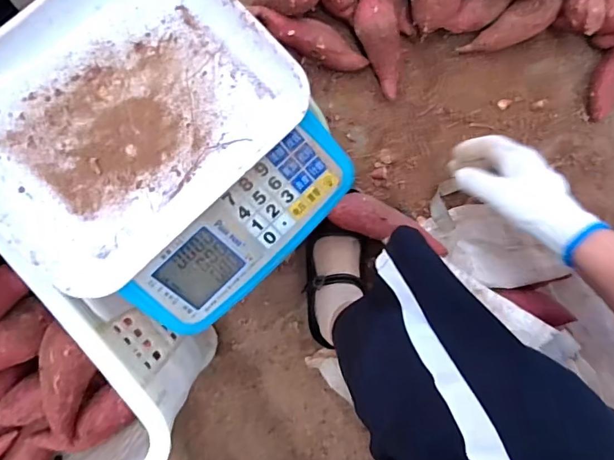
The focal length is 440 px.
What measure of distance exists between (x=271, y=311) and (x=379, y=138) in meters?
0.331

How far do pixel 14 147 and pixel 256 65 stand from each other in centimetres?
19.0

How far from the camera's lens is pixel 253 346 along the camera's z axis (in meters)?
0.726

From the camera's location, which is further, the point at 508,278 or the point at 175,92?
the point at 508,278

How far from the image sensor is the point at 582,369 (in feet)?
1.619

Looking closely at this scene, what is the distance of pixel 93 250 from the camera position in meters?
0.345

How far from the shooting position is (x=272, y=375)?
0.730 meters

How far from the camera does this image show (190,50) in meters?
0.342

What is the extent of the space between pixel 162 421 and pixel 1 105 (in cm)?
28.8

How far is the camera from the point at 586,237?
0.371m

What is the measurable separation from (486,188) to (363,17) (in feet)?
1.169

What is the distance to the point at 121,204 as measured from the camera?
34.7 cm

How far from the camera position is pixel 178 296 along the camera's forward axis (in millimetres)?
393

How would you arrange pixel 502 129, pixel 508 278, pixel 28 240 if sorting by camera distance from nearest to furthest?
pixel 28 240 → pixel 508 278 → pixel 502 129

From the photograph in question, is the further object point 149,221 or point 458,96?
point 458,96

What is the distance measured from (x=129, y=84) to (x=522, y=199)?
360mm

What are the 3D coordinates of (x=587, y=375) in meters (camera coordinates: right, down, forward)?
(0.314, 0.162, 0.489)

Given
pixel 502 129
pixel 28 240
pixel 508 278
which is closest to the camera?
pixel 28 240

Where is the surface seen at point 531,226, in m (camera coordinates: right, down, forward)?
(0.211, -0.004, 0.401)

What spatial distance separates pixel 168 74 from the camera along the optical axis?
0.343 metres

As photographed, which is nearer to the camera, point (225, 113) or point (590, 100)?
point (225, 113)

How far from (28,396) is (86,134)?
0.410 m

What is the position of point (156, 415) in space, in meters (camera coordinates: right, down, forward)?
(-0.129, 0.159, 0.413)
